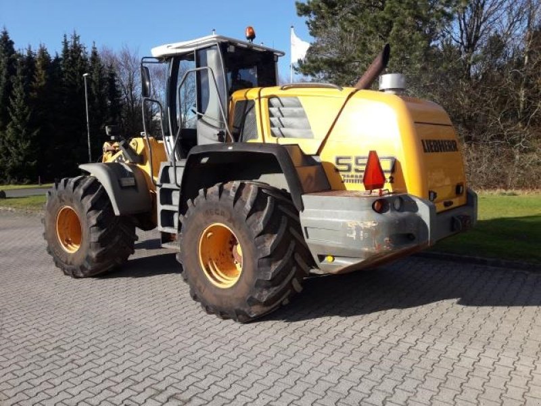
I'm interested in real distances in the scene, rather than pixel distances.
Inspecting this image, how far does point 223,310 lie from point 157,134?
2.77 meters

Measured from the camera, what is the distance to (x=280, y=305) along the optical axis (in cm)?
450

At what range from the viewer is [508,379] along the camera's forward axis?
337 cm

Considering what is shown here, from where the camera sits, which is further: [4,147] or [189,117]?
[4,147]

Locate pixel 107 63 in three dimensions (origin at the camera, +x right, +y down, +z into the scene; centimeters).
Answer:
(-1579, -1350, 4709)

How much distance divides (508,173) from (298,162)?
16.9 meters

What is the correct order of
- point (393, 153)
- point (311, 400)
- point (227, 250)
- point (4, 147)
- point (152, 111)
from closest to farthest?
1. point (311, 400)
2. point (393, 153)
3. point (227, 250)
4. point (152, 111)
5. point (4, 147)

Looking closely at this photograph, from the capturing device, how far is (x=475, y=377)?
342 cm

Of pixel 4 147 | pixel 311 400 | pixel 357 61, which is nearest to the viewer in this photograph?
pixel 311 400

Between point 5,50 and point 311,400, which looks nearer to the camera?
point 311,400

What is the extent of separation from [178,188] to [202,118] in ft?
2.76

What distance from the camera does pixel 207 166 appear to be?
534 cm

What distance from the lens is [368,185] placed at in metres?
4.08

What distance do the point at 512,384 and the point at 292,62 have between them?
18304 millimetres

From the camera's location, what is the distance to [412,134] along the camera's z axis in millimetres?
4301

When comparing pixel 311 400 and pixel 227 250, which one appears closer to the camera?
pixel 311 400

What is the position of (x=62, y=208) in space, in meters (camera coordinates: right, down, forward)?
(-2.76, 0.07, 6.47)

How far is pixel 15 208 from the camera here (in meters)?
16.0

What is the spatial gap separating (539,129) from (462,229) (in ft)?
56.7

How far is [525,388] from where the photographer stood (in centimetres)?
324

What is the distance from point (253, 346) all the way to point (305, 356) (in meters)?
0.47

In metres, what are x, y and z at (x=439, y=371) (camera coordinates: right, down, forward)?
(1.22, 1.22, 3.53)

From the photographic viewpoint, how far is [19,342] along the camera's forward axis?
14.0 ft
